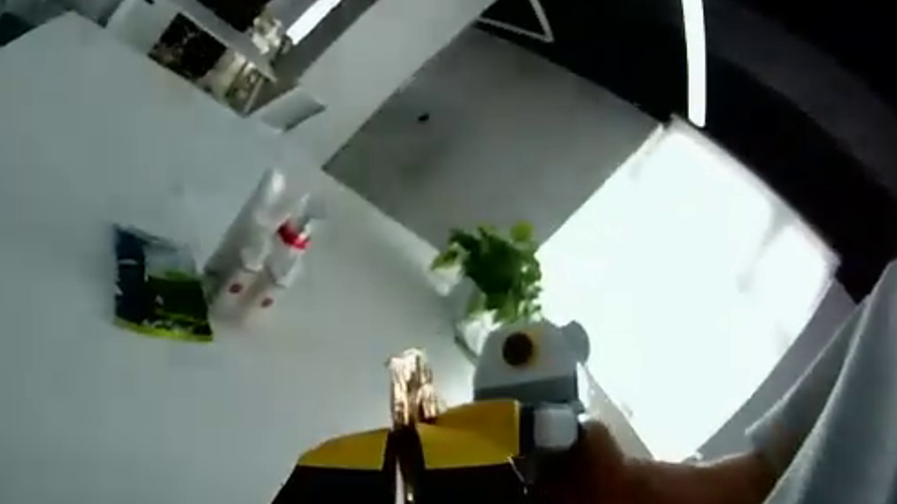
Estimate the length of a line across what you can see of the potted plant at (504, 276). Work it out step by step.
Real size ≈ 28.8 cm
Edges: (454, 295), (538, 264)
Apparent size = √((538 − 454)² + (295 − 264)²) = 90 px
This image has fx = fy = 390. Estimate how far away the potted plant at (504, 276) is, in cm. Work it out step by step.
Distance from the camera = focal length × real size / apparent size = 390 × 28.8 / 90 = 124.8 cm
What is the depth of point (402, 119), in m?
3.74
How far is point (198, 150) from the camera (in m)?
0.68
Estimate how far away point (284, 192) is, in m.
0.40
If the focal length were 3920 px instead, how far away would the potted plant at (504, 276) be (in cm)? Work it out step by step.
Distance from the camera = focal length × real size / apparent size = 3920 × 28.8 / 90 = 1254.4 cm
